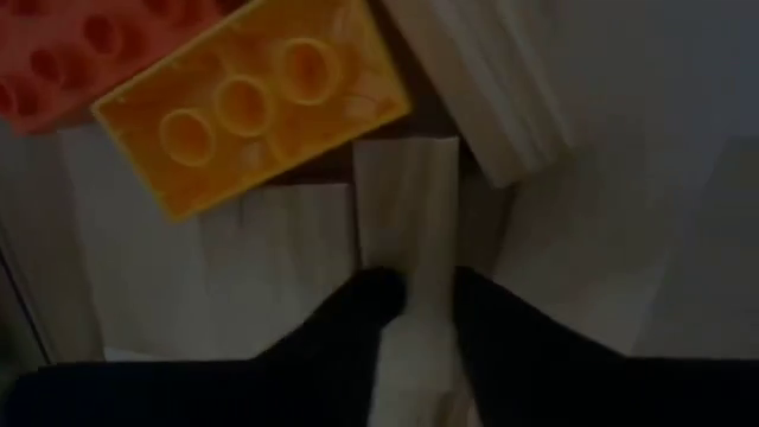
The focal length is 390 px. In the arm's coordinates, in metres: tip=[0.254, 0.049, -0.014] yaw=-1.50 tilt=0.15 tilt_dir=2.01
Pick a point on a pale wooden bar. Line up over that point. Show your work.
Pale wooden bar: at (408, 225)
Where the gripper would land: (418, 280)
Gap right in the picture ~ -0.003 m
Gap up in the picture ~ 0.019 m
Picture right, in the arm's axes = (cos(yaw), sin(yaw)) = (cos(-1.50), sin(-1.50)) = (0.071, -0.997)
Picture up, in the arm's axes = (-sin(yaw), cos(yaw)) = (0.997, 0.071)
Move = gap right * picture right + gap up * picture up = -0.003 * (0.071, -0.997) + 0.019 * (0.997, 0.071) = (0.019, 0.004) m
Goal = tip + move = (0.254, 0.049) + (0.019, 0.004) = (0.273, 0.053) m
Length of the move = sqrt(0.019**2 + 0.004**2) = 0.019 m
Lined up before moving (within 0.02 m)? 0.019 < 0.02, so yes
